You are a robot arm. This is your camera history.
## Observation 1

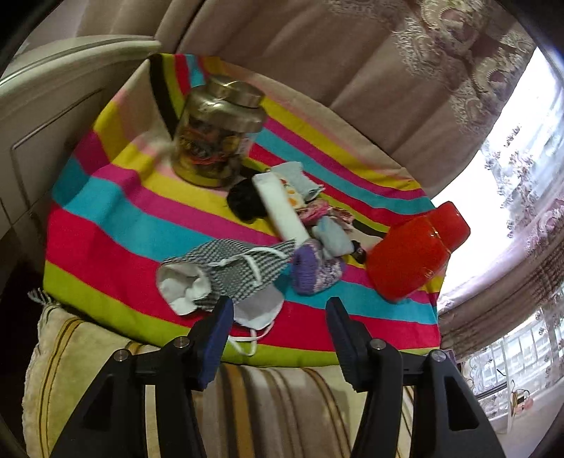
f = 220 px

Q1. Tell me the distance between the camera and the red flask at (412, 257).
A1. Approximately 345 millimeters.

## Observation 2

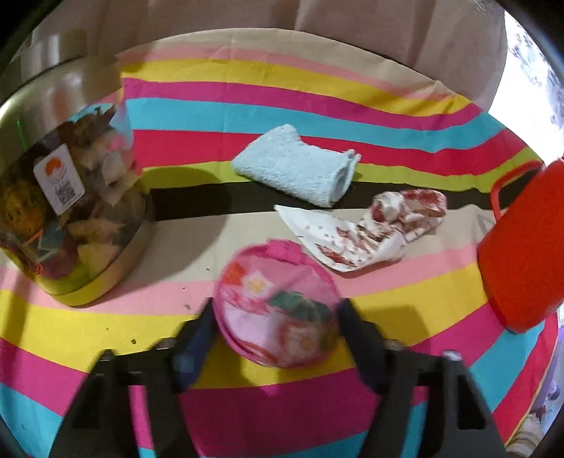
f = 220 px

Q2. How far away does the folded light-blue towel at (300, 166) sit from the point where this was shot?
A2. Approximately 186 millimeters.

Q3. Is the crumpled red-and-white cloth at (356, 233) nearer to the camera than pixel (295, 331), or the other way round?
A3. Pixel (295, 331).

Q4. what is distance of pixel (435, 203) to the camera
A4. Approximately 148 millimeters.

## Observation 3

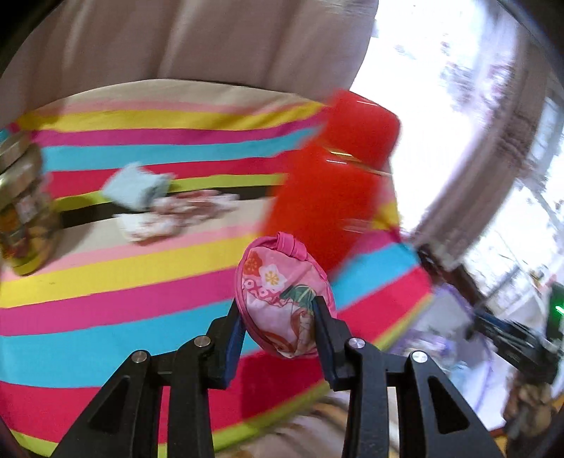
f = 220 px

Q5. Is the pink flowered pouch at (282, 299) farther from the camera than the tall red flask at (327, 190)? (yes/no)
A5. No.

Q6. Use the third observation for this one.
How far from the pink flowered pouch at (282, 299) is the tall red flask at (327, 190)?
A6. Approximately 132 millimeters.

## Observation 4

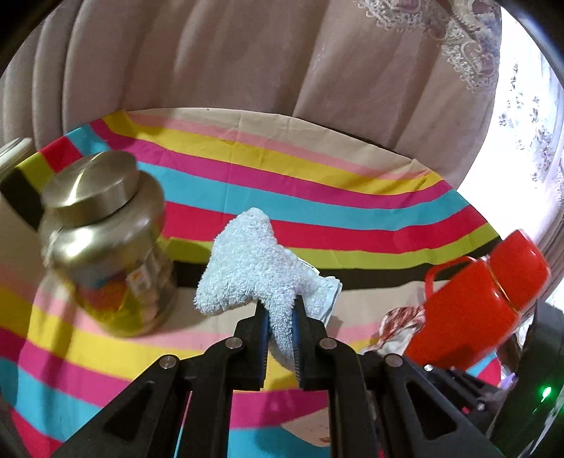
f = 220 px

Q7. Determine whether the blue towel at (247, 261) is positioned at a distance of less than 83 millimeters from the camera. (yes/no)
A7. No.

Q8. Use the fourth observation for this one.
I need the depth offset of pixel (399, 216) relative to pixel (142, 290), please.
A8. Approximately 321 millimeters.

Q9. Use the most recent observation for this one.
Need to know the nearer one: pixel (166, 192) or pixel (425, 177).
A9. Pixel (166, 192).

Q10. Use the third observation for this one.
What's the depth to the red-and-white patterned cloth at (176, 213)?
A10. Approximately 271 millimeters.

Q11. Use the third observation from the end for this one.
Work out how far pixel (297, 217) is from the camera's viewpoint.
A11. Approximately 177 millimeters.

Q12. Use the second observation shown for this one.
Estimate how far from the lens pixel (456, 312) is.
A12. Approximately 130 millimeters.

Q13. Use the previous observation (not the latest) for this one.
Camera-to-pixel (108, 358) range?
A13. Approximately 143 millimeters.

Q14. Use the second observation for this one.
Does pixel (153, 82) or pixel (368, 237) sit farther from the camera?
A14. Pixel (153, 82).

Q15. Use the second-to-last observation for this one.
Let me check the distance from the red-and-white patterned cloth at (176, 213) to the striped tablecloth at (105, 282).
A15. Approximately 133 millimeters.

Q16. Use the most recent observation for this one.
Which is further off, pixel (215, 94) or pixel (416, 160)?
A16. Pixel (416, 160).

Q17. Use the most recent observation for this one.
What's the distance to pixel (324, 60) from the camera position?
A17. Approximately 306 millimeters.

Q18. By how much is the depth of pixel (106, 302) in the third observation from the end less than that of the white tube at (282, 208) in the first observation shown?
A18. 214 millimeters.

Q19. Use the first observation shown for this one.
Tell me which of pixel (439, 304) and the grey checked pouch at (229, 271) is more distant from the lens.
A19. Pixel (439, 304).

